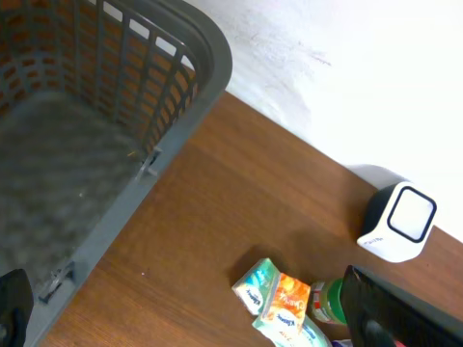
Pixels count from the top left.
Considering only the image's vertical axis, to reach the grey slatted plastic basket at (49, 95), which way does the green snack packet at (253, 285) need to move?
up
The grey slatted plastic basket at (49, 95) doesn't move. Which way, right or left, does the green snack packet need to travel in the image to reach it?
left
